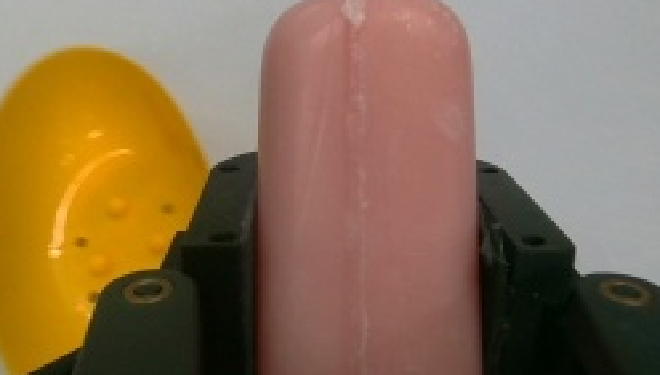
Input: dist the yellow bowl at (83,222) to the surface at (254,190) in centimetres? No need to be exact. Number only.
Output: 13
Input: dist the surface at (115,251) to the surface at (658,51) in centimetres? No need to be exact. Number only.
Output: 25
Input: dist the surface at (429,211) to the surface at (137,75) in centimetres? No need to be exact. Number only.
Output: 14
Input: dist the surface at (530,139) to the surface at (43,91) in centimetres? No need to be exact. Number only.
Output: 19
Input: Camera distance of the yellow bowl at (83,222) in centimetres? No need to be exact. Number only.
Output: 20
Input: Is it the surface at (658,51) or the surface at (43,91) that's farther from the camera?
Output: surface at (658,51)
